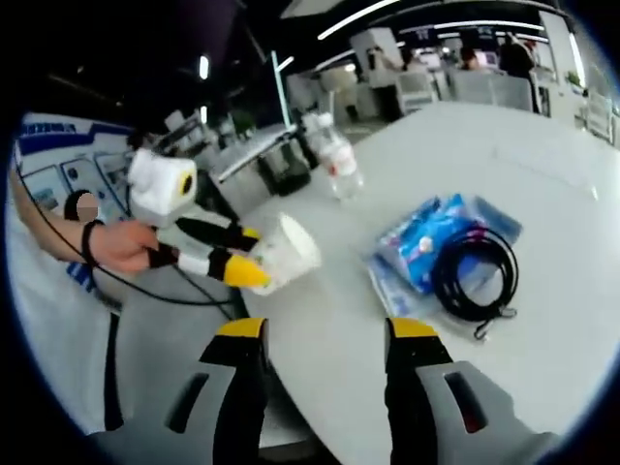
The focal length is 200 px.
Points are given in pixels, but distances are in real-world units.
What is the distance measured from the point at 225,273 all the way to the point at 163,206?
9.2 cm

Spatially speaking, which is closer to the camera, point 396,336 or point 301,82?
point 396,336

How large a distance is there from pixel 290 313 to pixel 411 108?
9.099ft

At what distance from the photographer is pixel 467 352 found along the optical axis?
0.431ft

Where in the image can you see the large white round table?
[562,174]

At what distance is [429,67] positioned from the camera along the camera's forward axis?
212.5cm

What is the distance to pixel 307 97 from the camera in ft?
11.118

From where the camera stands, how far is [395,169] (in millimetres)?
433

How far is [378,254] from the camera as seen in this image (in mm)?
250

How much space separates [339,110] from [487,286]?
14.101 ft

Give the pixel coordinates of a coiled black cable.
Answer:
(475,271)

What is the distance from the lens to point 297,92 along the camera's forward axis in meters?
3.327

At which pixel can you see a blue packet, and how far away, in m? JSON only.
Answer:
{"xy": [426, 239], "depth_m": 0.214}

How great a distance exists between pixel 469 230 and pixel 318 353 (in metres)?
0.229

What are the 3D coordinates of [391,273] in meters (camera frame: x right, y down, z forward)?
(0.083, 0.053, 0.223)

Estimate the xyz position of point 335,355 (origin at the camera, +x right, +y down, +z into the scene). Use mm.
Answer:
(17, 138, 191)

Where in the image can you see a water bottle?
[339, 165]

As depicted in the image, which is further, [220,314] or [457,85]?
[457,85]

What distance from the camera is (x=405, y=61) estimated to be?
1982 mm

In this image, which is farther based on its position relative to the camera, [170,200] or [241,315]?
[241,315]

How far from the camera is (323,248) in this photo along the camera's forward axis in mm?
331
